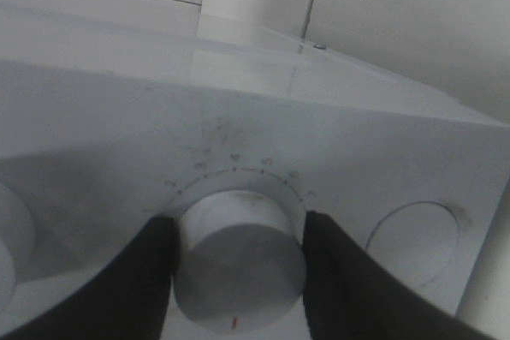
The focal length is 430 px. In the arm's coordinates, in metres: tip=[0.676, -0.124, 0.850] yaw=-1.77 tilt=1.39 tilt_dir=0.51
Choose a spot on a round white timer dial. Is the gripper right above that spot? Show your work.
Round white timer dial: at (238, 258)
Going straight down, the gripper lands at: (236, 246)
Gap right in the image: about 0.009 m
Gap up in the image: about -0.005 m
Image right, in the arm's axes = (cos(yaw), sin(yaw)) = (cos(-1.77), sin(-1.77)) = (-0.198, -0.980)
Image up, in the arm's axes = (-sin(yaw), cos(yaw)) = (0.980, -0.198)
Move = gap right * image right + gap up * image up = 0.009 * (-0.198, -0.980) + (-0.005) * (0.980, -0.198) = (-0.007, -0.008) m
New position = tip + move = (0.676, -0.124) + (-0.007, -0.008) = (0.669, -0.132) m
Distance to move = sqrt((-0.007)^2 + (-0.008)^2) = 0.011 m
Lined up (within 0.02 m)? 0.011 < 0.02, so yes
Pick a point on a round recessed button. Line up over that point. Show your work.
Round recessed button: at (416, 242)
Going straight down, the gripper lands at: (236, 246)
Gap right in the image: about -0.004 m
Gap up in the image: about 0.006 m
Image right, in the arm's axes = (cos(yaw), sin(yaw)) = (cos(-1.77), sin(-1.77)) = (-0.198, -0.980)
Image up, in the arm's axes = (-sin(yaw), cos(yaw)) = (0.980, -0.198)
Move = gap right * image right + gap up * image up = -0.004 * (-0.198, -0.980) + 0.006 * (0.980, -0.198) = (0.007, 0.003) m
New position = tip + move = (0.676, -0.124) + (0.007, 0.003) = (0.683, -0.121) m
Distance to move = sqrt(0.007^2 + 0.003^2) = 0.008 m
Lined up already (within 0.02 m)? 0.008 < 0.02, so yes
